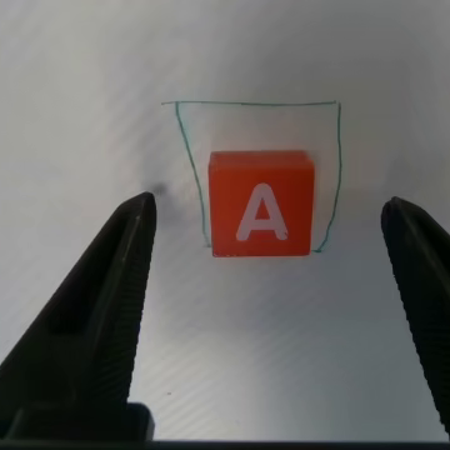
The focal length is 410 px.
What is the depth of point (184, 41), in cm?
11.1
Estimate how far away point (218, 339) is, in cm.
15.4
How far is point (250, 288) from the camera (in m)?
0.145
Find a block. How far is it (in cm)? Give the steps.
Pixel: (261, 204)
Opposite edges: (210, 203), (313, 203)
Apparent size = 313 − 210 = 103 px
Real size ≈ 2.9 cm
Distance = focal length × real size ÷ apparent size = 410 × 2.9 ÷ 103 = 11.5 cm
